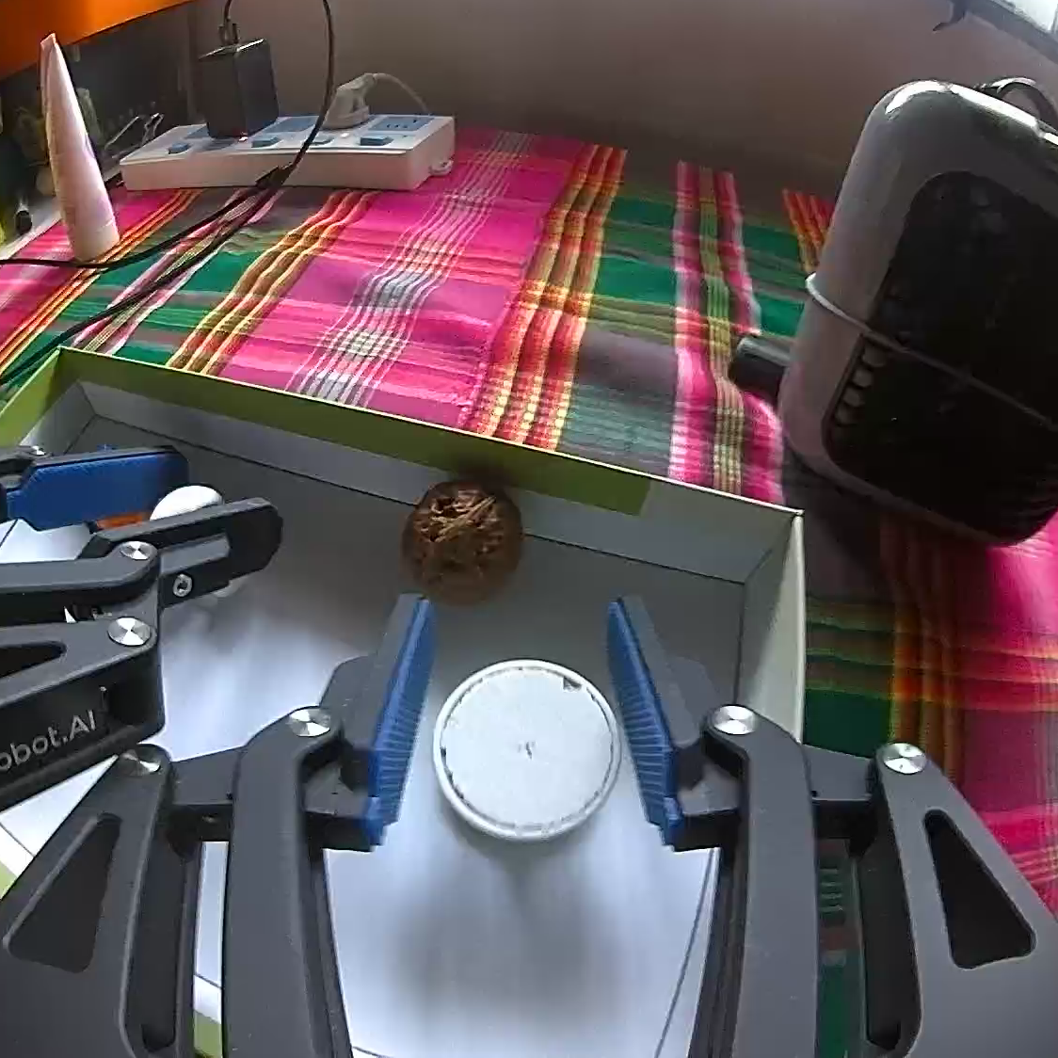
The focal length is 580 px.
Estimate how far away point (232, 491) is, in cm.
16.3
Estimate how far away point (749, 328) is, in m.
0.230
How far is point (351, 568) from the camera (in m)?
0.149
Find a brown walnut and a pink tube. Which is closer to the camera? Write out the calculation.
Brown walnut: at (462, 541), depth ≈ 12.9 cm
Pink tube: at (77, 159), depth ≈ 22.2 cm
Depths: 12.9 < 22.2
Answer: brown walnut
